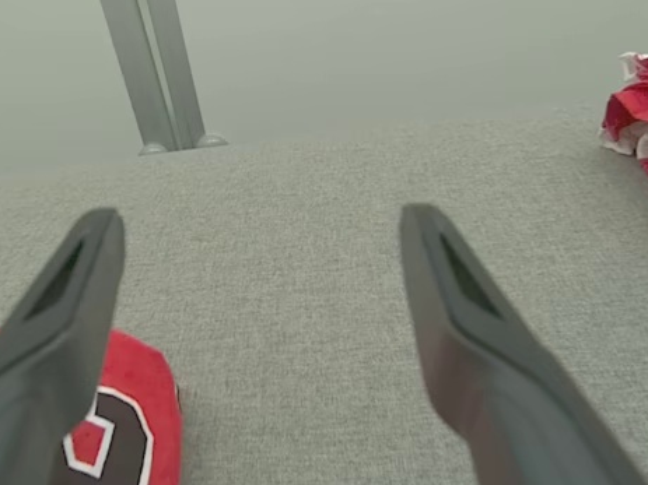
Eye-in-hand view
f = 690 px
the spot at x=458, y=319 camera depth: 88 mm
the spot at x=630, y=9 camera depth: 721 mm
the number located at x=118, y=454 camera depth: 207 mm
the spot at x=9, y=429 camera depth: 69 mm
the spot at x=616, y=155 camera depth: 390 mm
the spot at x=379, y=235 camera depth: 344 mm
